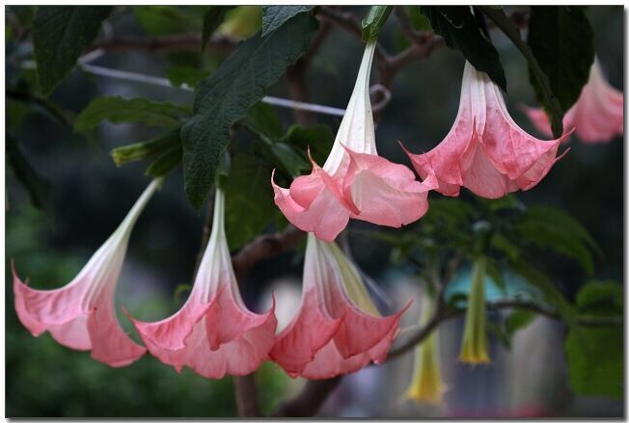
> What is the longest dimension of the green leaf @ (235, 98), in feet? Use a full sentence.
The overall length of the green leaf @ (235, 98) works out to 0.7 feet.
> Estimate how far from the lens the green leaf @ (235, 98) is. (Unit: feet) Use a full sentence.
Measured from the camera, the green leaf @ (235, 98) is 4.4 feet away.
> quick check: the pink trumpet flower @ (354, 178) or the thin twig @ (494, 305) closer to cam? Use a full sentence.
Looking at the pink trumpet flower @ (354, 178) and the thin twig @ (494, 305), what sits nearer the lens is the pink trumpet flower.
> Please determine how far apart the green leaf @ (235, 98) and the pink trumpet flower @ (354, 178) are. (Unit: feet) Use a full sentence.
distance from the green leaf @ (235, 98) to the pink trumpet flower @ (354, 178) is roughly 0.6 feet
